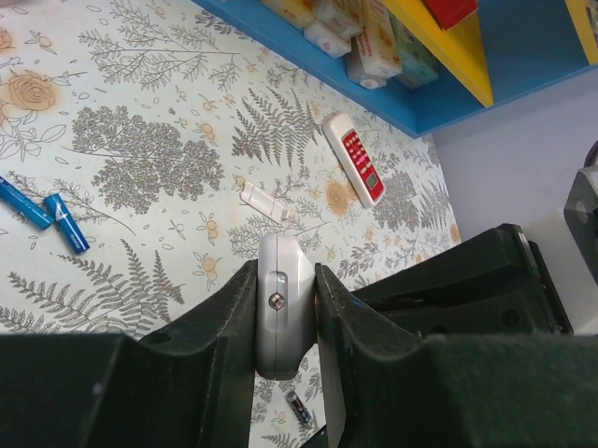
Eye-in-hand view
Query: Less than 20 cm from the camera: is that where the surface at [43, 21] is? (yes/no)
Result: No.
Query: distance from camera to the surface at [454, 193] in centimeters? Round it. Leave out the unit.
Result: 78
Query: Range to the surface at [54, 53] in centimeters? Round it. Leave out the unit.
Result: 27
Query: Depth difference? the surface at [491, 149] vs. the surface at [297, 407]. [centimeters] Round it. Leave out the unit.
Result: 36
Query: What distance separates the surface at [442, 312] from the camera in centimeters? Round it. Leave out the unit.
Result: 18
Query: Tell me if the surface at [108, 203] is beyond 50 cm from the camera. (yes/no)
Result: No.
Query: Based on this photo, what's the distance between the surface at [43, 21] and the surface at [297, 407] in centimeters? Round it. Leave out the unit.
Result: 39
